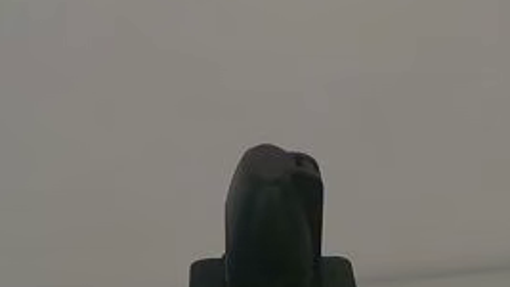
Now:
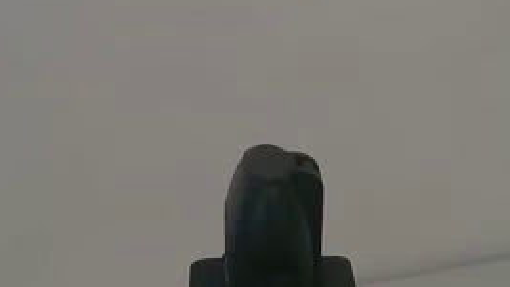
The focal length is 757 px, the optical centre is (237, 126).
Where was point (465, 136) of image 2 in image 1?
[366, 160]
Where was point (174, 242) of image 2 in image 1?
[83, 235]
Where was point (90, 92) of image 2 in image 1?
[19, 79]
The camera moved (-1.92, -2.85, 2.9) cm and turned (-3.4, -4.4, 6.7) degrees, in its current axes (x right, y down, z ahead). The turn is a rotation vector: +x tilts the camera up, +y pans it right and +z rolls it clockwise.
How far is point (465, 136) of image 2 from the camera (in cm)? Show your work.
Match in image 1: (366, 160)
Lens distortion: small
Corrected for the turn = (366, 160) rotated by (3.4, 4.4, -6.7) degrees = (427, 96)
Shift in y = 96 - 136 = -40 px
Pixels from centre = 96 - 126 = -30 px
Depth = (focal length * move down - pixels from centre * move ahead) / shift = (757 * (-2.85) - (-30) * 2.9) / (-40) = (-2157.45 - (-87)) / (-40) = -2070.45 / (-40) = 51.8 cm
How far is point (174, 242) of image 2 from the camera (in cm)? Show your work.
Match in image 1: (83, 235)
Lens distortion: small
Corrected for the turn = (83, 235) rotated by (3.4, 4.4, -6.7) degrees = (154, 202)
Shift in y = 202 - 242 = -40 px
Pixels from centre = 202 - 126 = 76 px
Depth = (focal length * move down - pixels from centre * move ahead) / shift = (757 * (-2.85) - 76 * 2.9) / (-40) = (-2157.45 - 220.4) / (-40) = -2377.85 / (-40) = 59.4 cm
